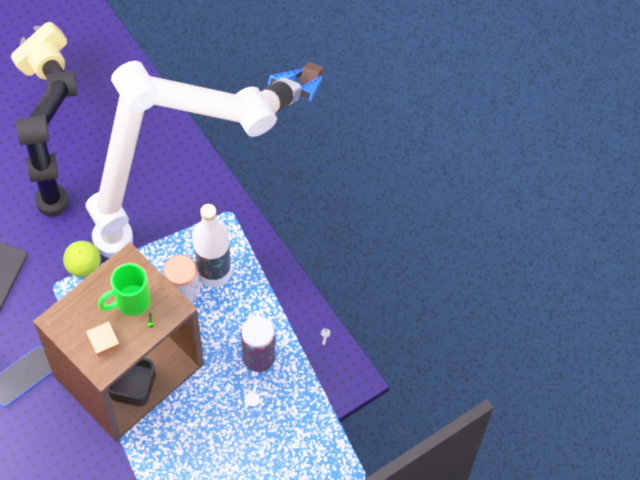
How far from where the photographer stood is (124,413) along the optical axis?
334.7 centimetres

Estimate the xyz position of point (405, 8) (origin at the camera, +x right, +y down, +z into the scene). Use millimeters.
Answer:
(263, -711, 4905)

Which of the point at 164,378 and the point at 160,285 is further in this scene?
the point at 164,378

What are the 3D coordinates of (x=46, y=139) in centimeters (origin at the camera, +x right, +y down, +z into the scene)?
(-56.3, -20.7, 328.7)

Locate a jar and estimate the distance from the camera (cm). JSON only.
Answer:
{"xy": [258, 344], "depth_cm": 327.2}

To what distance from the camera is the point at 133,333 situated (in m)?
3.109

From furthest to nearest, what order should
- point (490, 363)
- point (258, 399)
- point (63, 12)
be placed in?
point (490, 363) → point (63, 12) → point (258, 399)

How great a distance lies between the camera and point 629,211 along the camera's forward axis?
4.622 meters

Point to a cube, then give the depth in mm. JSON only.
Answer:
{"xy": [311, 72], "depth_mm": 3359}

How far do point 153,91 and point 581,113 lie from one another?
2059 mm

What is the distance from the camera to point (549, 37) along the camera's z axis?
4871 millimetres

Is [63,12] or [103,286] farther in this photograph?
[63,12]

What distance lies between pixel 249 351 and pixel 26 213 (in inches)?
25.18

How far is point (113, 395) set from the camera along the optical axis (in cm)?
332.6

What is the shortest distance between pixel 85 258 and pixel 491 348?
1.421 m

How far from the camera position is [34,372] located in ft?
11.128

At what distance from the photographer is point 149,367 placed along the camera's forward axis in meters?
3.381

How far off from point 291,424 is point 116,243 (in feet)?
1.829

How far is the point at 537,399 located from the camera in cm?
437.0
